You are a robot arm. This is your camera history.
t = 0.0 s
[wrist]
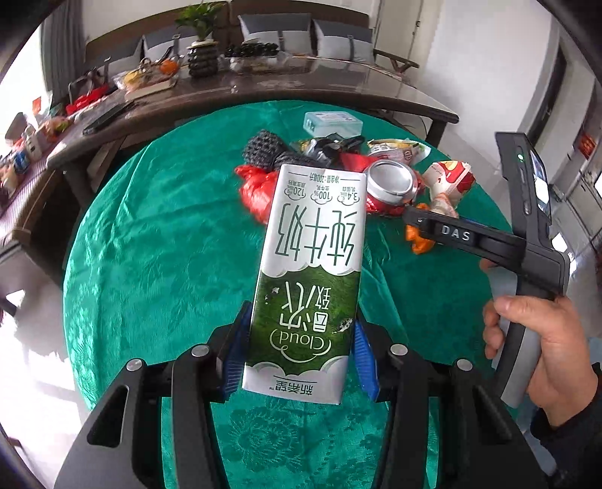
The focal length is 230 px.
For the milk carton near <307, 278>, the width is 5 centimeters.
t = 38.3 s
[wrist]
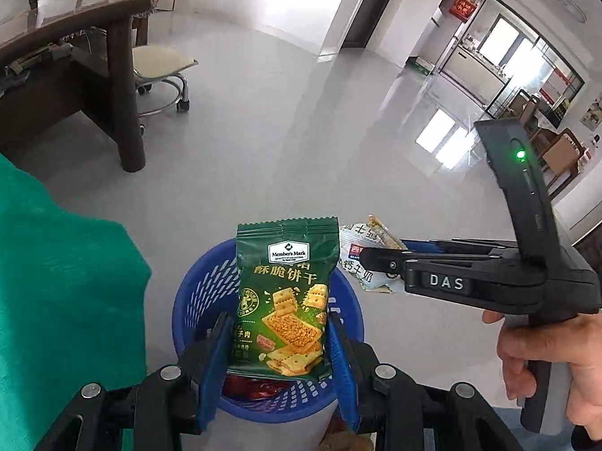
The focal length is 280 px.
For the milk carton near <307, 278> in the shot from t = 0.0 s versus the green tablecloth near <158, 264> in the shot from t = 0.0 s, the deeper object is the green tablecloth.
